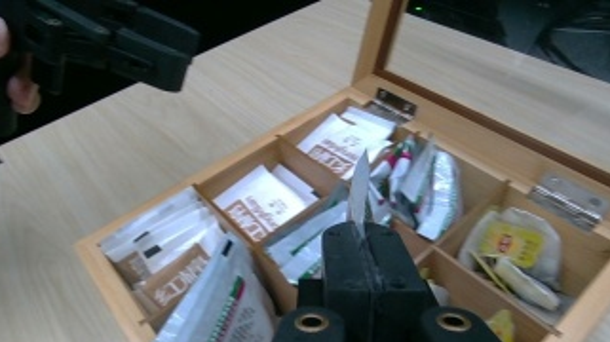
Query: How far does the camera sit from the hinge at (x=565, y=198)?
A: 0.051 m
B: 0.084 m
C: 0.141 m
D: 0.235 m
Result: D
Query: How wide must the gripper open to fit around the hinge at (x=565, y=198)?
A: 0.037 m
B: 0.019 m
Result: B
